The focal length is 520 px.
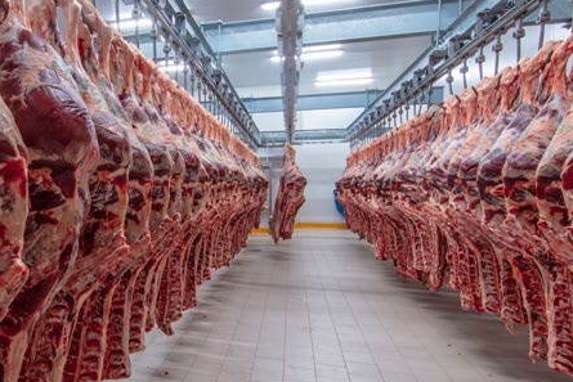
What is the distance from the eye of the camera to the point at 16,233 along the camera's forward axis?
1016 mm

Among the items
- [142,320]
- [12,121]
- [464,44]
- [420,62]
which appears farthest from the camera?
[420,62]

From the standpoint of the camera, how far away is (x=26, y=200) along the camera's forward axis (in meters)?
1.03

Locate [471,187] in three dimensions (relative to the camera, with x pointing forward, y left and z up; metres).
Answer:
(3.48, -1.01, 0.02)

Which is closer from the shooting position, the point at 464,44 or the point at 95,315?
the point at 95,315

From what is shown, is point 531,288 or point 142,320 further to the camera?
point 531,288

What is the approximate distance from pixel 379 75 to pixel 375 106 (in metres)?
3.19

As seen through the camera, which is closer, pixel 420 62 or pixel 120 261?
pixel 120 261

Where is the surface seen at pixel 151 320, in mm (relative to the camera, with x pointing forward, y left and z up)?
(3023, 842, -794)

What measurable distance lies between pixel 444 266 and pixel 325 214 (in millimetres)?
13157

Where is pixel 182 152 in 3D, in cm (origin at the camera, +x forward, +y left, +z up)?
(276, 59, 21)

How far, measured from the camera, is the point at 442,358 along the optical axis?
471 cm

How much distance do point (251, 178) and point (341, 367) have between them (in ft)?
11.1

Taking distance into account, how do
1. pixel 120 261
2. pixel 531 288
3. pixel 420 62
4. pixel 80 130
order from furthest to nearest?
pixel 420 62, pixel 531 288, pixel 120 261, pixel 80 130

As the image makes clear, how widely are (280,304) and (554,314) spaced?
375 cm

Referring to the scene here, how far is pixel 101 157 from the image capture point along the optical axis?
5.16 ft

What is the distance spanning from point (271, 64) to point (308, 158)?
314 inches

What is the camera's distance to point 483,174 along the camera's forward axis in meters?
3.17

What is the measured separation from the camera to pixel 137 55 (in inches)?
103

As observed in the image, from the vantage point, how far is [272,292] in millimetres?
7107

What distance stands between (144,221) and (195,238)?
7.03 feet

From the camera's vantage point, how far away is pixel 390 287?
25.7ft

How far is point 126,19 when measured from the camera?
7137mm
